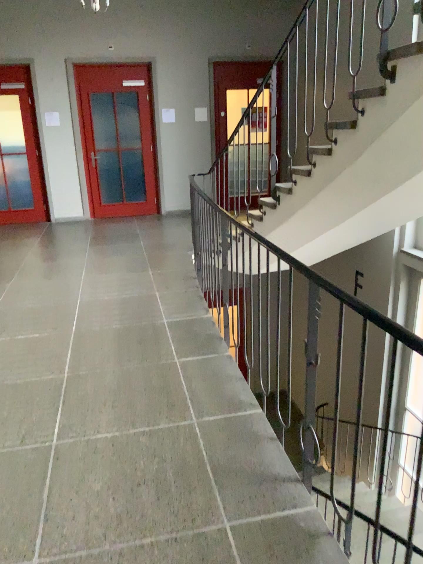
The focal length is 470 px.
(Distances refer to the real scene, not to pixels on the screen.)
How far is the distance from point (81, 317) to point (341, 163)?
2.30 metres

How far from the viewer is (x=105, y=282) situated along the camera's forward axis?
15.2 feet

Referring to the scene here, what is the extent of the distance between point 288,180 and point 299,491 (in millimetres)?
2402

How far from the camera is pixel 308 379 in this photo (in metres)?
1.79

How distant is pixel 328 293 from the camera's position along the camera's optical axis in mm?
1729

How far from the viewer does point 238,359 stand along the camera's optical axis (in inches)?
118

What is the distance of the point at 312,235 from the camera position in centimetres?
406

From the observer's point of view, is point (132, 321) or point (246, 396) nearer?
point (246, 396)

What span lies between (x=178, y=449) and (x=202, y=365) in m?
0.82

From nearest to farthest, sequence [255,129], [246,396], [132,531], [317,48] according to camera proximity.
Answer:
[132,531] → [246,396] → [317,48] → [255,129]

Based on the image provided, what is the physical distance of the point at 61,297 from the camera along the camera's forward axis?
425 cm

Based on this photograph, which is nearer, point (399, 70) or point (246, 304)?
point (399, 70)

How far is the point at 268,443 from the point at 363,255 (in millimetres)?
2885

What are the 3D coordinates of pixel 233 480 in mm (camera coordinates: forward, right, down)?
(1994, 97, 868)

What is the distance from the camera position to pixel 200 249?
3523 millimetres

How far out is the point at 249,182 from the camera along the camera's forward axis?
438 cm

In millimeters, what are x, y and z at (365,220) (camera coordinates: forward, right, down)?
(3727, 1231, -440)

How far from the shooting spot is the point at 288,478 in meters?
1.99

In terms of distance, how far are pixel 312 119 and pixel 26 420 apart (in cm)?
250

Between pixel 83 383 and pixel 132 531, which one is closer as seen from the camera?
pixel 132 531

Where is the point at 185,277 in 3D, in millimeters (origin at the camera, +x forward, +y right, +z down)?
(4719, -256, 18)

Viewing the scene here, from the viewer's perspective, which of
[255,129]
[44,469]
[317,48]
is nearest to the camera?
[44,469]

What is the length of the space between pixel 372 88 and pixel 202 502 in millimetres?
2224
